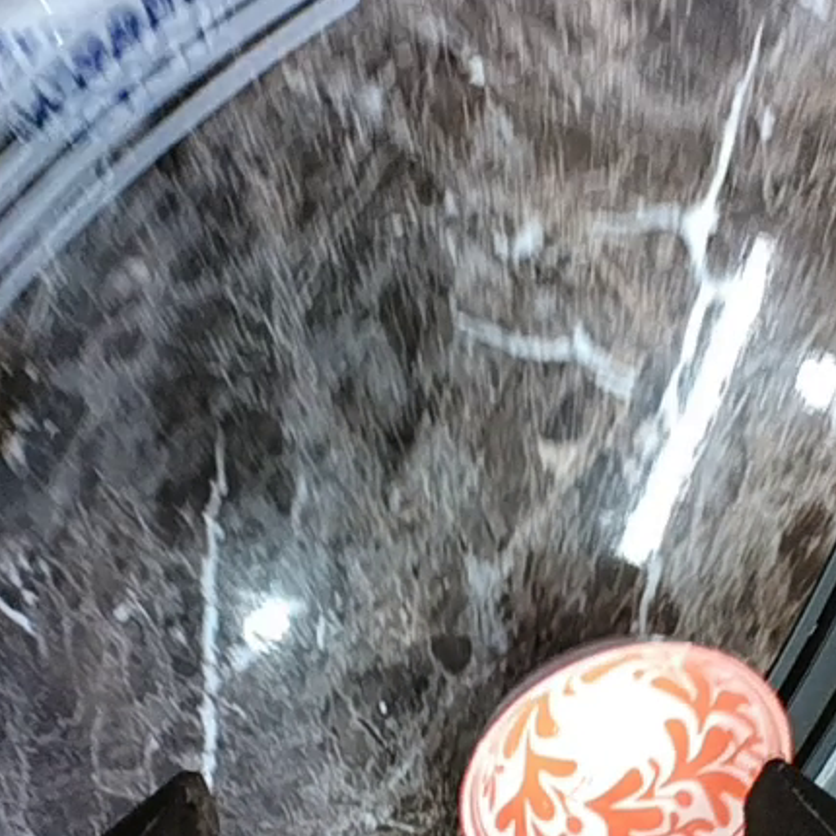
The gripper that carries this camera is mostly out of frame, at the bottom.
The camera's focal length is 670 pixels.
Find the depth of the patterned bowl at pixel (611, 774).
20.5cm
Is the patterned bowl at pixel (611, 774) on the gripper's line, within 4.5cm?
no
